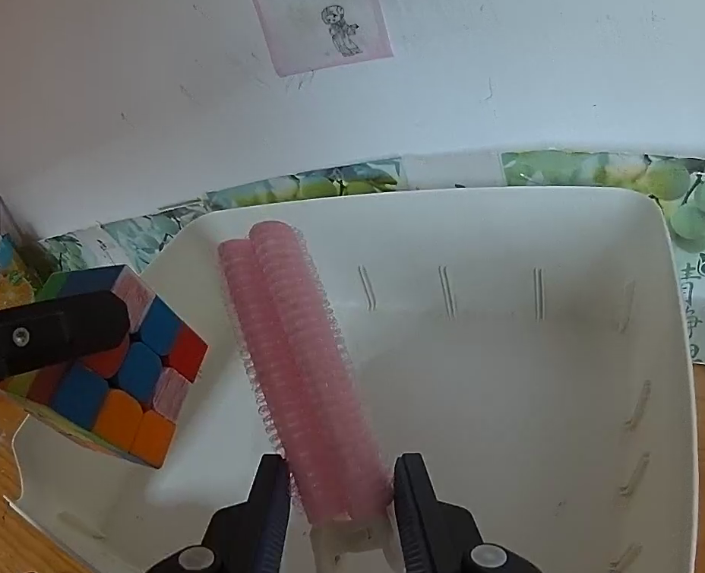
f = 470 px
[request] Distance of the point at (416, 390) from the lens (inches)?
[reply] 10.5 in
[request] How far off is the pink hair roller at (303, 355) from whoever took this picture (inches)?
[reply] 4.4 in
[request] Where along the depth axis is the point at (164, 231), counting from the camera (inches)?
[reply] 15.3 in
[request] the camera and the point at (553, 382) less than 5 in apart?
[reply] nope
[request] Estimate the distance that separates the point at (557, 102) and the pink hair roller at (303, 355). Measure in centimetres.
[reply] 19.0 cm
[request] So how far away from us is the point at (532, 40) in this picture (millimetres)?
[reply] 196 mm
